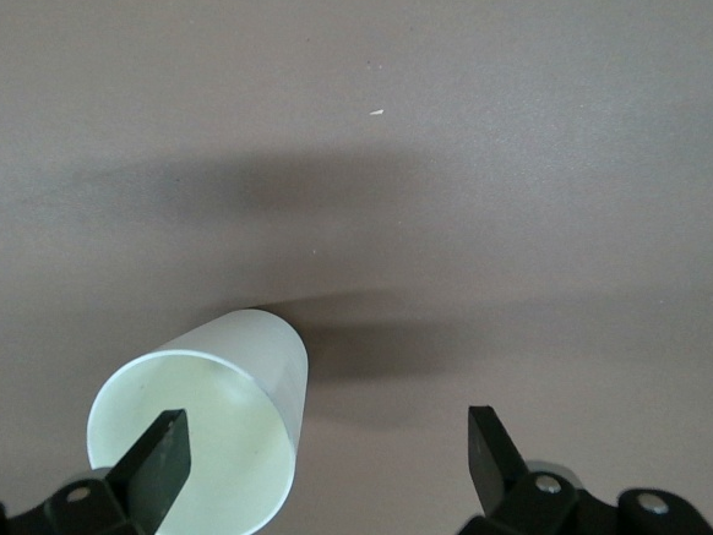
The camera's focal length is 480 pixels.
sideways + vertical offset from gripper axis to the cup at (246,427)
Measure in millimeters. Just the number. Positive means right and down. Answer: [-43, 37]
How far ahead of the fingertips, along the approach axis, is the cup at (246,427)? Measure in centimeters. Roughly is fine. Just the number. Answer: 6
